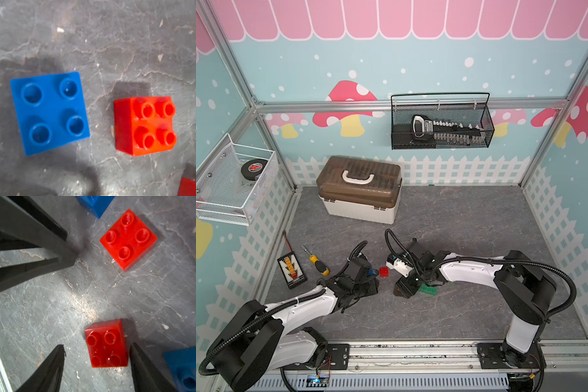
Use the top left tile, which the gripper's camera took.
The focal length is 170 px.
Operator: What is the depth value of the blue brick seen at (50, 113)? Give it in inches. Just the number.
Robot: 2.9
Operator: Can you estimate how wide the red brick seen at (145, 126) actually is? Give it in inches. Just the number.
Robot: 1.4
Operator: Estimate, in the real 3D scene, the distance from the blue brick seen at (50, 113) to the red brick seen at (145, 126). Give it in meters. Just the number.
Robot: 0.056
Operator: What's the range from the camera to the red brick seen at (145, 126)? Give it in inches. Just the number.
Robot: 3.8
